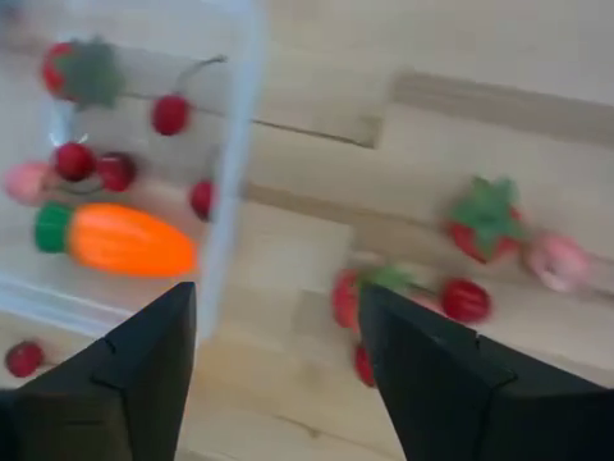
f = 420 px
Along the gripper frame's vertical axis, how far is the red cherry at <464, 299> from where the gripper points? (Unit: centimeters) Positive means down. 5.3
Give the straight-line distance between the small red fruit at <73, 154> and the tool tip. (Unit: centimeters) 18.1
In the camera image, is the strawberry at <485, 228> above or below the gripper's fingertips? Above.
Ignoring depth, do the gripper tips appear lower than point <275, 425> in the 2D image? No.
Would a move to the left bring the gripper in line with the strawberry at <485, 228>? No.
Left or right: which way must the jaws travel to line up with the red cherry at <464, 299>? right
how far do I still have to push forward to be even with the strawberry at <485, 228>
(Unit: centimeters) 8.7
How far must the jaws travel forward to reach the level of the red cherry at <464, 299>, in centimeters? 9.3
